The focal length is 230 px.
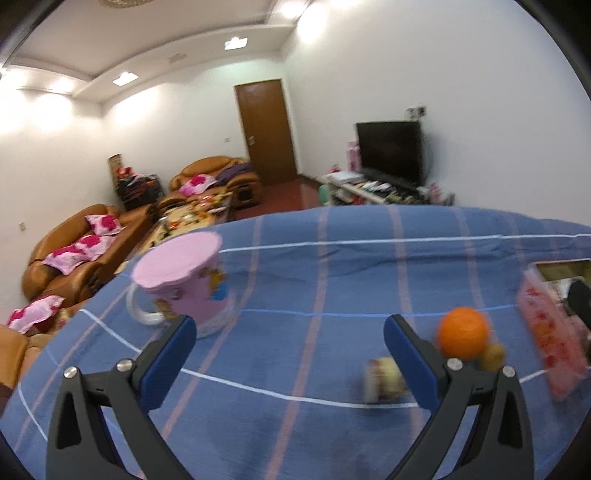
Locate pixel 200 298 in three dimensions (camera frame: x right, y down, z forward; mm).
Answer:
(-82, 42, 195)

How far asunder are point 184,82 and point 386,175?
12.704ft

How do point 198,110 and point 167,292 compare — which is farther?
point 198,110

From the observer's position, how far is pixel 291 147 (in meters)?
4.02

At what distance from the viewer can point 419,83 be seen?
102.2cm

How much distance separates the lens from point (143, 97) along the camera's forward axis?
9.099 feet

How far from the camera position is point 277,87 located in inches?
135.09

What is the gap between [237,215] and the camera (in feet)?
9.86

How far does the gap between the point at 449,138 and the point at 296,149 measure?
3.41m

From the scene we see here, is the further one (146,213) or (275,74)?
(275,74)

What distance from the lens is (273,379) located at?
160mm

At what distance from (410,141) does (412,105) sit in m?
0.34

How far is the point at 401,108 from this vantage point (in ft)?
4.30

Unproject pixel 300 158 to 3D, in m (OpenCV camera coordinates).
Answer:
(0.218, -1.797, 4.082)

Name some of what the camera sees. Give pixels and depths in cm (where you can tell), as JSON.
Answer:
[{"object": "pink lidded mug", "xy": [185, 284], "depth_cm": 18.0}, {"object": "small blurred packet", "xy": [384, 380], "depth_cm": 11.6}, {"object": "brownish-green kiwi", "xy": [493, 356]}]

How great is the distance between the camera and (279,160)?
13.362 feet

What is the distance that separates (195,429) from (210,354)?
0.260 ft

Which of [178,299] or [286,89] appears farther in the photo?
[286,89]
